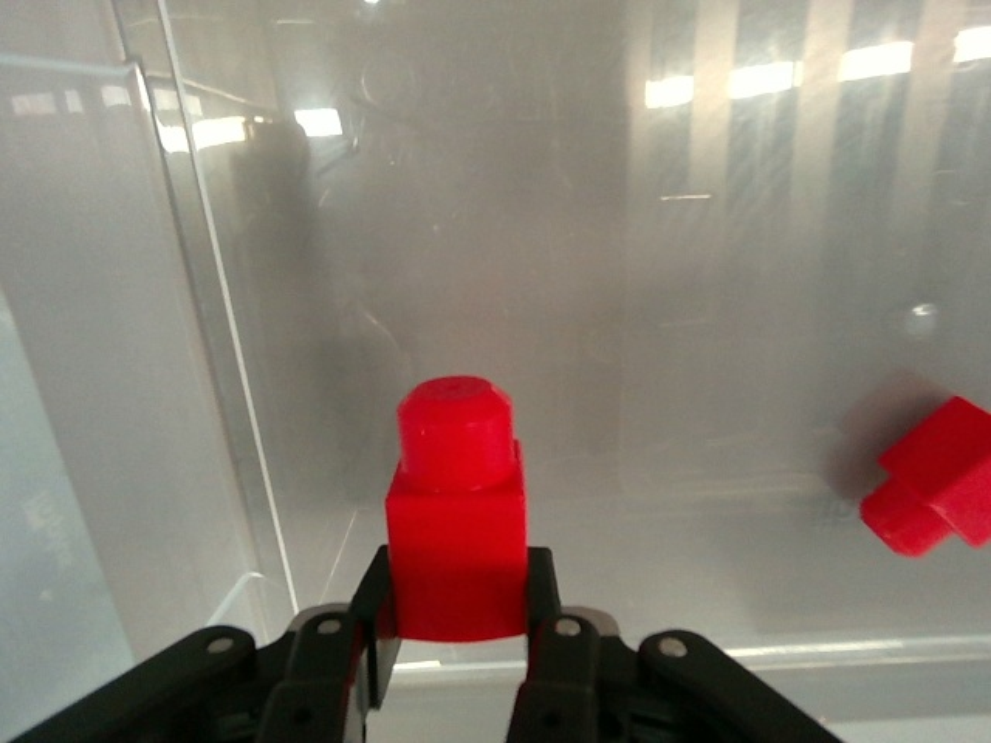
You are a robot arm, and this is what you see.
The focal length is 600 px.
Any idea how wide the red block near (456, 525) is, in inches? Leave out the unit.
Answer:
1.2
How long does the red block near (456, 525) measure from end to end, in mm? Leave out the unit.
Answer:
62
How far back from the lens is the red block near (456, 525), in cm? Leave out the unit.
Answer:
13.4
